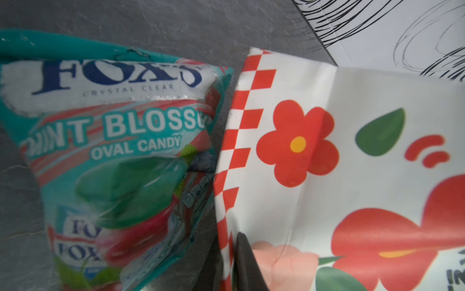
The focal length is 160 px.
Pointing the fingers straight at the bag at (109, 112) calls for a shift of 0.051 m left and 0.069 m up.
Seen from the camera, the bag at (109, 112) lies at a depth of 0.068 m.
